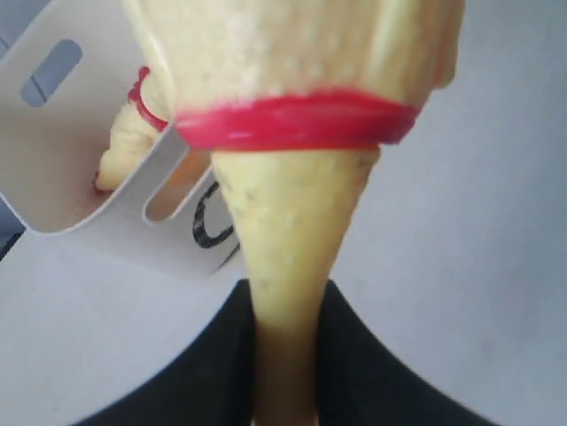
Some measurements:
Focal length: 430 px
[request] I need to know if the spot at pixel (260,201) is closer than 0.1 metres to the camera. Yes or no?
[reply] yes
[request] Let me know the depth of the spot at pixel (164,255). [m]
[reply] 0.311 metres
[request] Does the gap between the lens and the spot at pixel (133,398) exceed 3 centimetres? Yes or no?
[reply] yes
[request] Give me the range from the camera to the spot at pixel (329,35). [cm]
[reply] 7.2 centimetres
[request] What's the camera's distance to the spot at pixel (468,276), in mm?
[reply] 293 millimetres
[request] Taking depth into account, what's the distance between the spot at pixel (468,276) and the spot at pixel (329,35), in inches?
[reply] 10.4 inches
